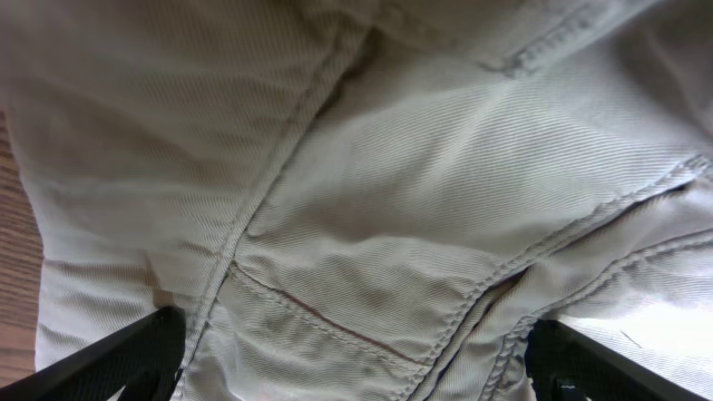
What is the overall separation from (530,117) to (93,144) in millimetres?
93

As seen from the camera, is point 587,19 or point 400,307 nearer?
point 587,19

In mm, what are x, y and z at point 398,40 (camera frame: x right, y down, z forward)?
(8, -30, 67)

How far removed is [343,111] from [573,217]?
54 millimetres

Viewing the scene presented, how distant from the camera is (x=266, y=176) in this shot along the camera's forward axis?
0.080 metres

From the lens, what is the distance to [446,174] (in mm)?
76

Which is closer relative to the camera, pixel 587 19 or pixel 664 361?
pixel 587 19

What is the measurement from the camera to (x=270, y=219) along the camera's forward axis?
84mm

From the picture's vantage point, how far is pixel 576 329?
0.089 metres

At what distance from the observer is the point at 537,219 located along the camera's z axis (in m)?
0.078

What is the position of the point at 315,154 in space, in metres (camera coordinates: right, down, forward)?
(-0.009, -0.010, 0.077)

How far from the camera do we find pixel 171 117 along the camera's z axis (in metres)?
0.075

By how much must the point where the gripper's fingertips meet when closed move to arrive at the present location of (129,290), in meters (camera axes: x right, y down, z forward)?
(-0.060, -0.010, 0.001)

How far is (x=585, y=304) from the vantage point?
0.086m

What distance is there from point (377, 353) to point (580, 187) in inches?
2.48

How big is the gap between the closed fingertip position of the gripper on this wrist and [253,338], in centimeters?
2.7

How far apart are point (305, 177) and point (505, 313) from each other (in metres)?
0.058

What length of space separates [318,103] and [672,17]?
0.210ft

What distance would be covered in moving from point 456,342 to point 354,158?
0.054 m

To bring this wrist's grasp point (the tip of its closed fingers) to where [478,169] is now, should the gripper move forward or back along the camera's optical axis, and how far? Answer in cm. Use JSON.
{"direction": "back", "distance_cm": 2.1}

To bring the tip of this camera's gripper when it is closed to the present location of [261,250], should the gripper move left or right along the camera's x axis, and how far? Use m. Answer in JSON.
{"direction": "left", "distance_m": 0.022}

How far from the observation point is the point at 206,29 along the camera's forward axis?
0.219ft

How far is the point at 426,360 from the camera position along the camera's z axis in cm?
9.4

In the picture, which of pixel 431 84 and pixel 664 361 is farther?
pixel 664 361

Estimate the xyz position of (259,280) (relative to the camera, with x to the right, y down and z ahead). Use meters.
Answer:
(-0.025, 0.020, 0.090)
